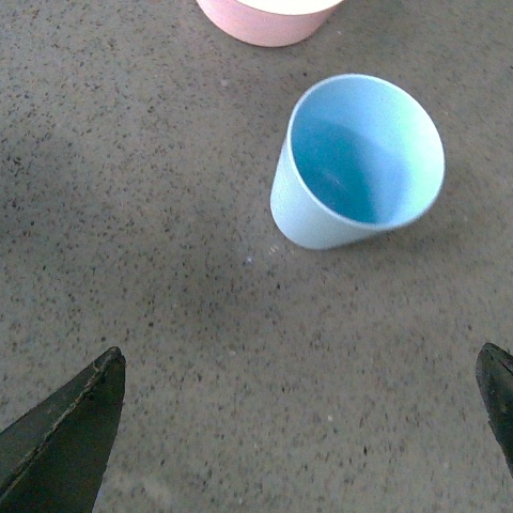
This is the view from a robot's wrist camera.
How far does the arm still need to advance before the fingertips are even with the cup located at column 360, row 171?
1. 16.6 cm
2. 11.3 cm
1
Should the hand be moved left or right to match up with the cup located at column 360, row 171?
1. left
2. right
2
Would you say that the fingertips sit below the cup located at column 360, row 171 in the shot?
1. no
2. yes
2
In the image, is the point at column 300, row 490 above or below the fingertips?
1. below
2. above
1
